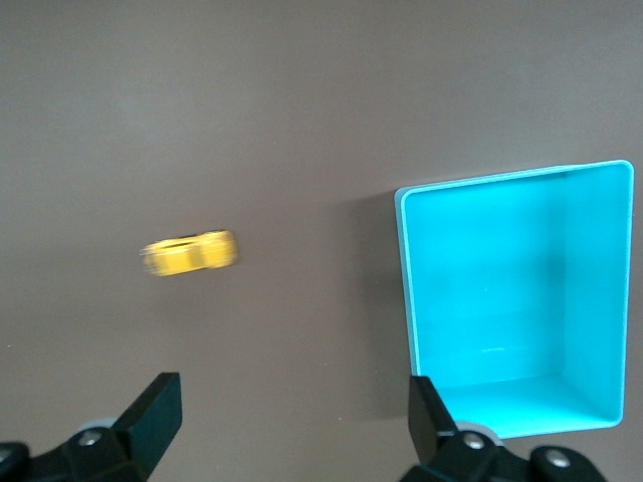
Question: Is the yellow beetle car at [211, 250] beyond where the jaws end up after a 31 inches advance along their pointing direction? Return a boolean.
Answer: false

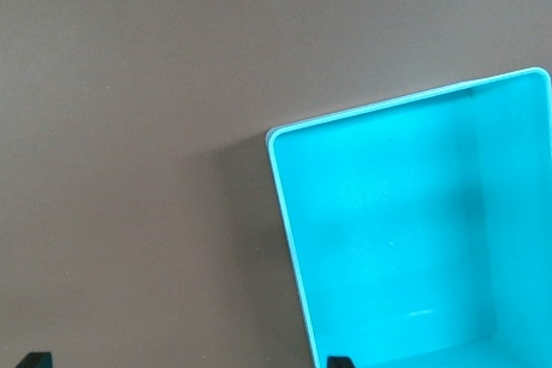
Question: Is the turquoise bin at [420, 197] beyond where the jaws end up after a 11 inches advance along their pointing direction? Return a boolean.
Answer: true

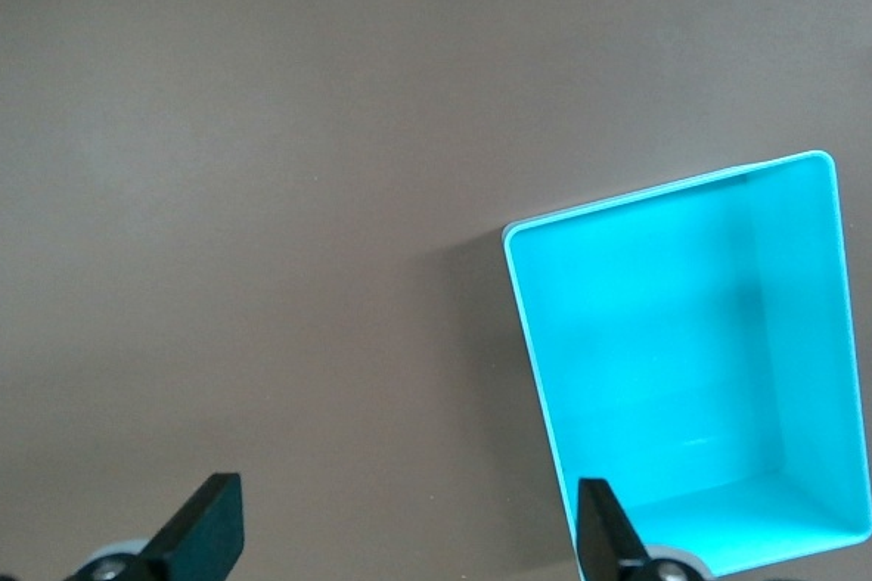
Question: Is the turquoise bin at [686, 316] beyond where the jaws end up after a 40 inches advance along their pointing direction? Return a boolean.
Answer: false

